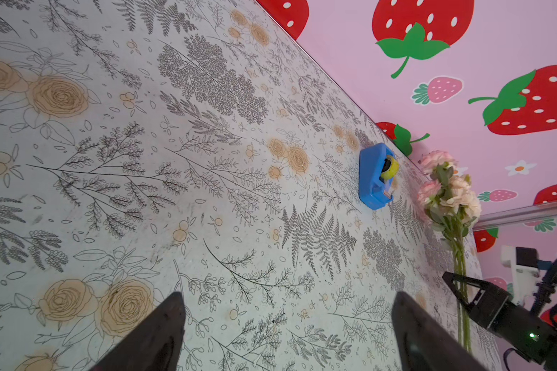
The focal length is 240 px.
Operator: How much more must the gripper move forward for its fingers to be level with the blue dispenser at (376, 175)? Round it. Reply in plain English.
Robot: Projected onto the approach axis, the distance from the fingertips to the blue dispenser at (376, 175) comes to 0.31 m.
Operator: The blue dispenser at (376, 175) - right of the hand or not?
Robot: yes
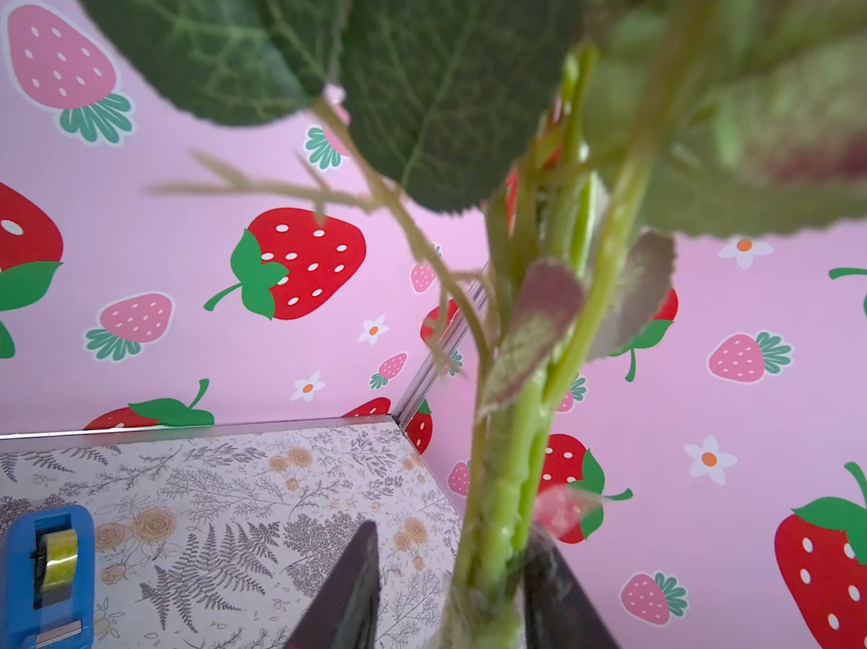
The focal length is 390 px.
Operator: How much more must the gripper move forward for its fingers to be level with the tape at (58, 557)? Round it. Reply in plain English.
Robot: Projected onto the approach axis, the distance from the fingertips to the tape at (58, 557) comes to 0.14 m.
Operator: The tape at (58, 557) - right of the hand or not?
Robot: no
